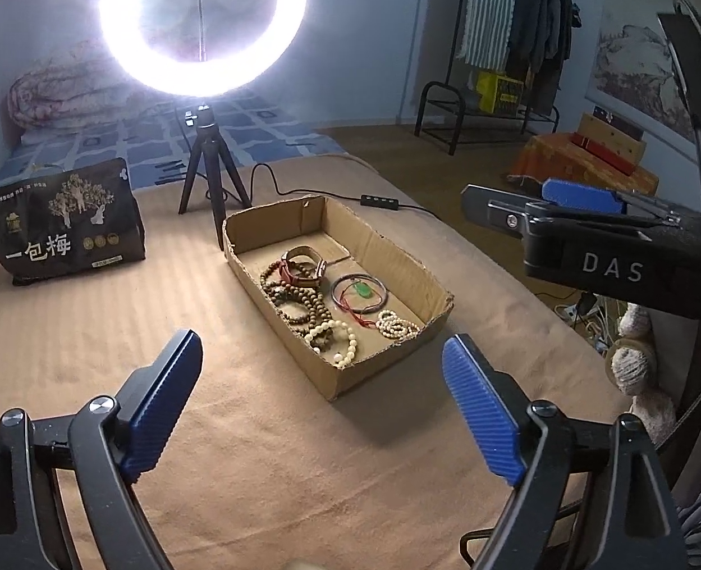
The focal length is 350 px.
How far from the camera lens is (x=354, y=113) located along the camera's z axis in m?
1.965

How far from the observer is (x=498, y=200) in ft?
0.470

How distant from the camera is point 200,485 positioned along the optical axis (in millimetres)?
239

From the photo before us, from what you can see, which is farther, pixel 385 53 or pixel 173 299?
pixel 385 53

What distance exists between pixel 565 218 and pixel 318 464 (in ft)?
0.892

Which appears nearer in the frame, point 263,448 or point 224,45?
point 263,448

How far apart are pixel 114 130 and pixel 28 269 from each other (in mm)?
732

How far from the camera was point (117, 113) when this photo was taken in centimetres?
85.0

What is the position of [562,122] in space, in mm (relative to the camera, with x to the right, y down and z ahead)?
(2059, -1445, 2559)

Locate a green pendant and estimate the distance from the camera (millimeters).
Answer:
[361, 290], 442 millimeters

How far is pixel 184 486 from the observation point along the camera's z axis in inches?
9.22

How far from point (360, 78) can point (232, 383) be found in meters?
2.012

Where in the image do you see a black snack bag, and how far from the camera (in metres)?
[64,226], 0.338 metres

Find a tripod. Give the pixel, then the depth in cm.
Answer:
[211, 181], 44.0 cm

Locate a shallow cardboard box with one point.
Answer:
(418,271)

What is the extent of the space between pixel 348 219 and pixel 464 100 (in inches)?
64.48

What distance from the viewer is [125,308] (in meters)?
0.359

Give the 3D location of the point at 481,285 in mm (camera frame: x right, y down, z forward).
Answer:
(198, 4, 495)

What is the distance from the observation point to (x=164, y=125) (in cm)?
87.4

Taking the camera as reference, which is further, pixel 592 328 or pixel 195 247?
pixel 592 328

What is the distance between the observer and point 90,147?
2.305 feet
